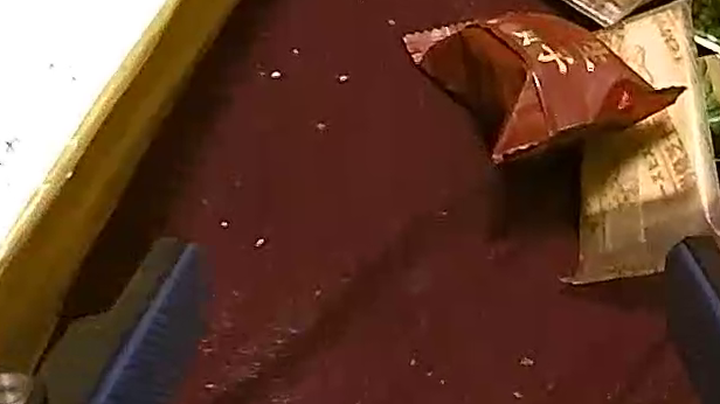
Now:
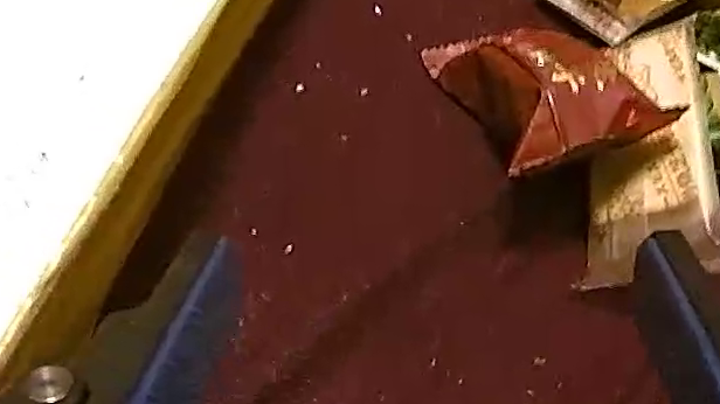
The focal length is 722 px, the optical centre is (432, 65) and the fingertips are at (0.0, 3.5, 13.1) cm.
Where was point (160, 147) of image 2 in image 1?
[122, 129]
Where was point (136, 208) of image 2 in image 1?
[94, 195]
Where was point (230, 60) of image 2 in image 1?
[201, 42]
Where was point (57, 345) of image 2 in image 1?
[7, 338]
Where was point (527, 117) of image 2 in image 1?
[512, 100]
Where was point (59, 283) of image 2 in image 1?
[6, 272]
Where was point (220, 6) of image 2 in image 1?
out of view
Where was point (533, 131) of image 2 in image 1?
[518, 114]
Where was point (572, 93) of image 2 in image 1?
[559, 74]
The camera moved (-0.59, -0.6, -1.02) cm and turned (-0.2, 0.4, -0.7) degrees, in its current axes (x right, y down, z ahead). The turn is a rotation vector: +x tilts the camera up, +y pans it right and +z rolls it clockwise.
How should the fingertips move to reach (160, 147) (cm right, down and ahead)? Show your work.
Same point in image 1: (122, 129)
Lens distortion: too large to triangulate
Depth by eye ≈ 15.9 cm
Right of the camera ≈ -6.3 cm
Down from the camera ≈ 1.9 cm
From the fingertips = (right, down, depth) - fingertips = (-6.3, 1.9, 15.9) - (0.0, 3.5, 13.1) = (-6.3, -1.6, 2.8) cm
Between the fingers? no
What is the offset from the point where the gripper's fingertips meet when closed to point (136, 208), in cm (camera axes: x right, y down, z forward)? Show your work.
Same point in image 1: (94, 195)
Lens distortion: too large to triangulate
Depth by eye ≈ 15.4 cm
Right of the camera ≈ -6.8 cm
Down from the camera ≈ 3.3 cm
From the fingertips = (right, down, depth) - fingertips = (-6.8, 3.3, 15.4) - (0.0, 3.5, 13.1) = (-6.8, -0.2, 2.3) cm
Between the fingers? no
